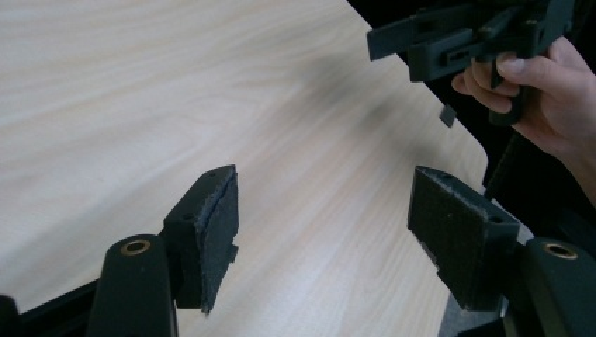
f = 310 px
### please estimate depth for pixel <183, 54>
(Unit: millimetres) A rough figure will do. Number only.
241

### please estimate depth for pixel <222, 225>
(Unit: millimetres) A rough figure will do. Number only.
84

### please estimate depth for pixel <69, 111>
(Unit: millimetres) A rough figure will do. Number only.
179

